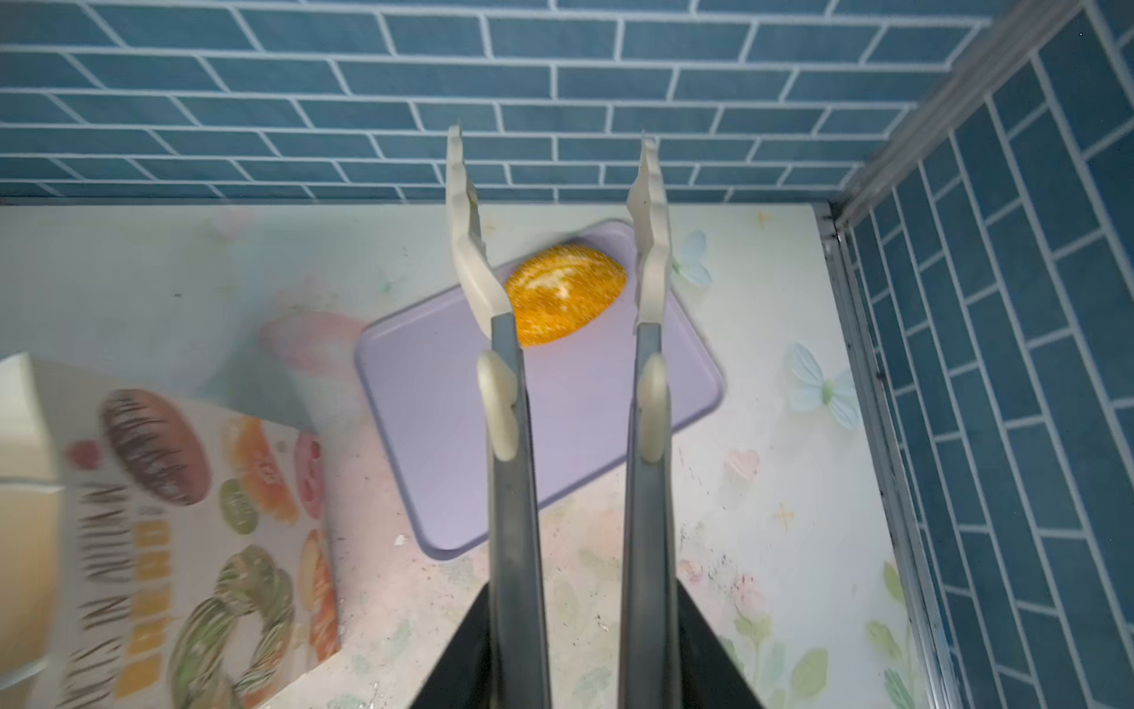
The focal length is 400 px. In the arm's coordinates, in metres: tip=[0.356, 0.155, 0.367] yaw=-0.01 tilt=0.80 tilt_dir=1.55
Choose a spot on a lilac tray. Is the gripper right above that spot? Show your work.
Lilac tray: at (415, 355)
Going straight down, the gripper lands at: (568, 537)
Gap right in the picture ≈ -0.186 m
Gap up in the picture ≈ 0.193 m
Picture right, in the arm's axes = (cos(yaw), sin(yaw)) = (cos(-0.01), sin(-0.01)) = (1.000, -0.010)
Picture up, in the arm's axes = (-sin(yaw), cos(yaw)) = (0.010, 1.000)
Move = gap right * picture right + gap up * picture up = -0.186 * (1.000, -0.010) + 0.193 * (0.010, 1.000) = (-0.184, 0.195) m
Target = tip + move = (0.356, 0.155) + (-0.184, 0.195) = (0.172, 0.350) m
Distance to move = sqrt((-0.184)^2 + 0.195^2) = 0.268 m
Lined up (within 0.02 m)? 0.268 >= 0.02, so no
